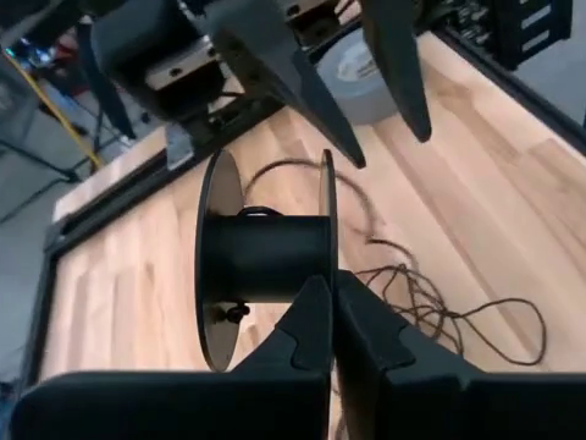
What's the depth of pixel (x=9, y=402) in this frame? 175.4 centimeters.
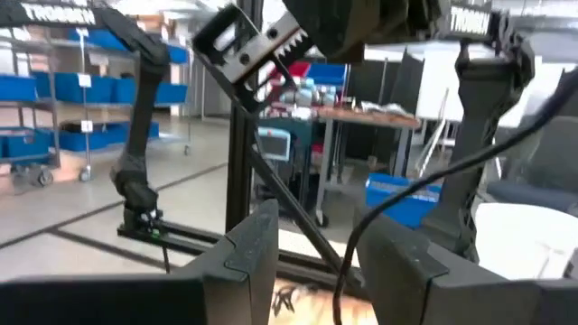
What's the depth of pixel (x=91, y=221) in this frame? 221.8 centimeters.
